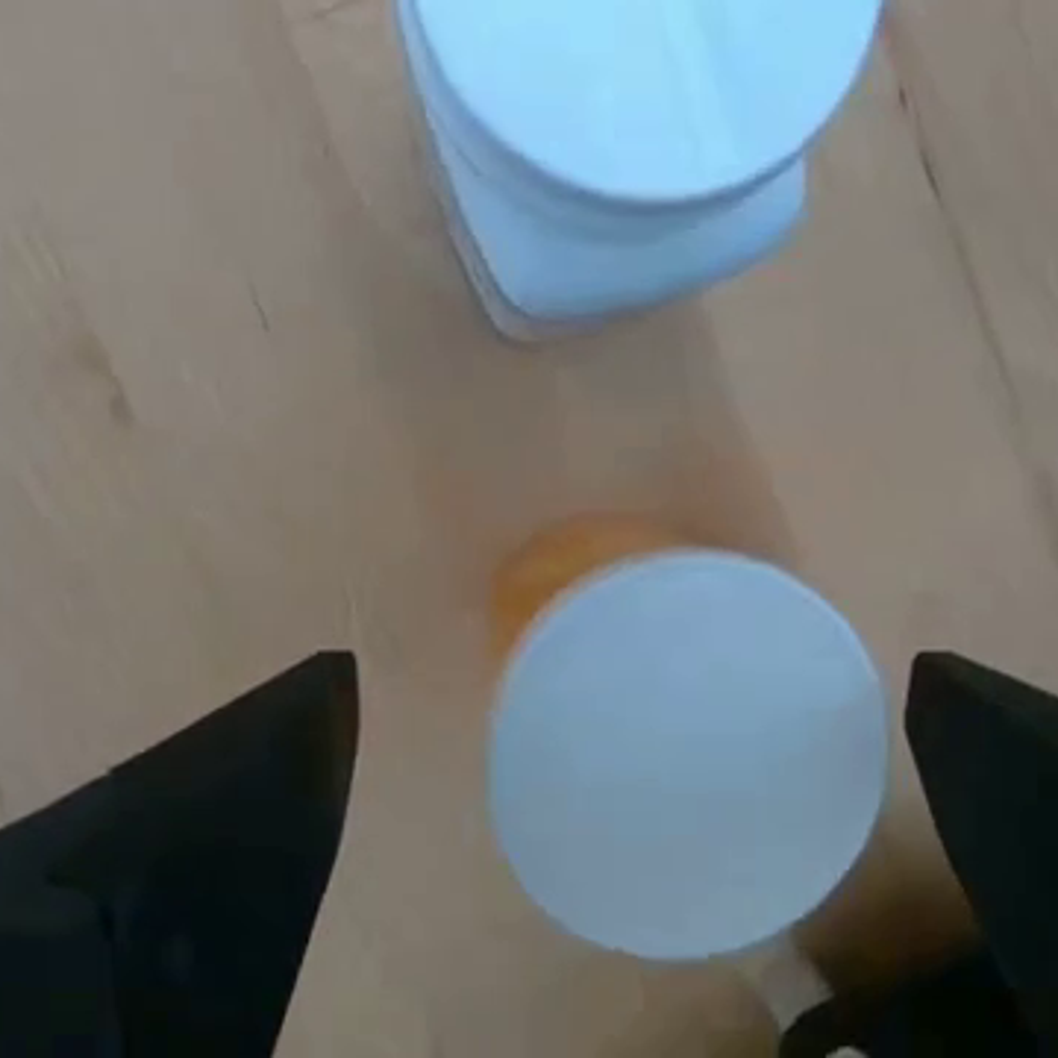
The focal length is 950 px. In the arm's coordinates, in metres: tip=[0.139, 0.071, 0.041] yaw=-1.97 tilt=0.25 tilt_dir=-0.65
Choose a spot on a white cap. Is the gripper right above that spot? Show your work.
White cap: pixel (686, 747)
Where the gripper would land: (655, 682)
Gap right in the image ≈ 0.001 m
Gap up in the image ≈ -0.003 m
Image right, in the arm's axes = (cos(yaw), sin(yaw)) = (cos(-1.97), sin(-1.97)) = (-0.389, -0.921)
Image up, in the arm's axes = (-sin(yaw), cos(yaw)) = (0.921, -0.389)
Move = gap right × image right + gap up × image up = 0.001 × (-0.389, -0.921) + (-0.003) × (0.921, -0.389) = (-0.003, 0.000) m
Target = tip + move = (0.139, 0.071) + (-0.003, 0.000) = (0.136, 0.071) m
Distance to move = √((-0.003)² + 0.000²) = 0.003 m
Lined up (within 0.02 m)? 0.003 < 0.02, so yes
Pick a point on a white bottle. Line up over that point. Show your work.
White bottle: pixel (645, 148)
Where the gripper would land: (655, 682)
Gap right in the image ≈ -0.007 m
Gap up in the image ≈ 0.052 m
Image right, in the arm's axes = (cos(yaw), sin(yaw)) = (cos(-1.97), sin(-1.97)) = (-0.389, -0.921)
Image up, in the arm's axes = (-sin(yaw), cos(yaw)) = (0.921, -0.389)
Move = gap right × image right + gap up × image up = -0.007 × (-0.389, -0.921) + 0.052 × (0.921, -0.389) = (0.051, -0.014) m
Target = tip + move = (0.139, 0.071) + (0.051, -0.014) = (0.190, 0.057) m
Distance to move = √(0.051² + (-0.014)²) = 0.053 m
Lined up before moving (within 0.02 m)? 0.053 ≥ 0.02, so no
